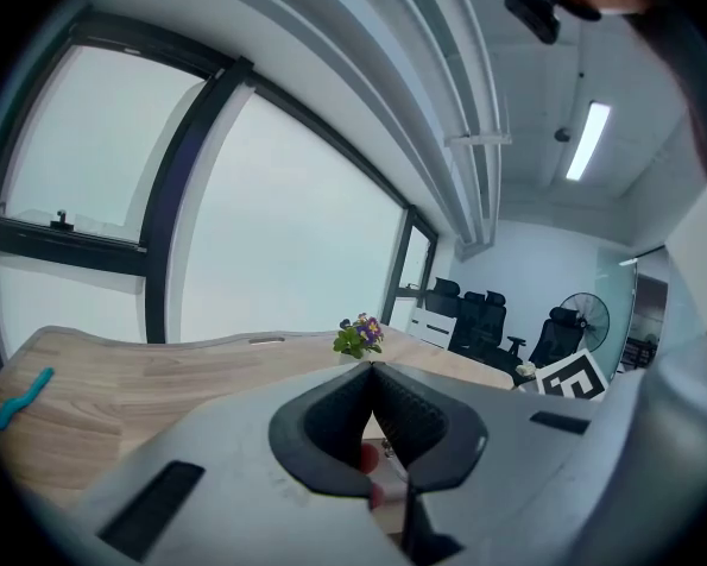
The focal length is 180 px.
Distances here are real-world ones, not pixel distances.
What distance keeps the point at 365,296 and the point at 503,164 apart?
10.599 ft

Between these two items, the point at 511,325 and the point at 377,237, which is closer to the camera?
the point at 377,237

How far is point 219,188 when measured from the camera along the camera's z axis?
2.031ft

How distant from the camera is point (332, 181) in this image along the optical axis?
1.023m

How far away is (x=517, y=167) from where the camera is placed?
1.961 metres

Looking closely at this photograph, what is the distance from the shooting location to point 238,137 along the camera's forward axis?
0.591m

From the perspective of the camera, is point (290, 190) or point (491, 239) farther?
point (491, 239)

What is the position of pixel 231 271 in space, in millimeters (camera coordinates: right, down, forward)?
(-571, -49, 754)

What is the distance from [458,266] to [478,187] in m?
1.972

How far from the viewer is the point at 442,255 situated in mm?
2271

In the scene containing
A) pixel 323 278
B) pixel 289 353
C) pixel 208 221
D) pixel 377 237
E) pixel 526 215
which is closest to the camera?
pixel 289 353

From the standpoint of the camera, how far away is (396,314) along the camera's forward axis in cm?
194.3

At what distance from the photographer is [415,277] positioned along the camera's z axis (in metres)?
2.195

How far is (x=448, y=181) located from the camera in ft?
4.528

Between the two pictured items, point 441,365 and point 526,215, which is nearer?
point 441,365

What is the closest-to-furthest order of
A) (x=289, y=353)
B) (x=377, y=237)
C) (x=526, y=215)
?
(x=289, y=353) → (x=377, y=237) → (x=526, y=215)

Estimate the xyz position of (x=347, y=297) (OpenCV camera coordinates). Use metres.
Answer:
(-0.047, 0.116, 1.387)

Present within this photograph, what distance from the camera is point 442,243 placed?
2.288 meters

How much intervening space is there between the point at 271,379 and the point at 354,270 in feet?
3.493

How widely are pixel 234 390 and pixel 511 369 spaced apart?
7.346 feet

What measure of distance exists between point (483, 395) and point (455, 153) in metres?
1.481

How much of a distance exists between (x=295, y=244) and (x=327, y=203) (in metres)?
0.327

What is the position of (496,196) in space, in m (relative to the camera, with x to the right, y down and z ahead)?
(1.335, -0.812, 1.293)
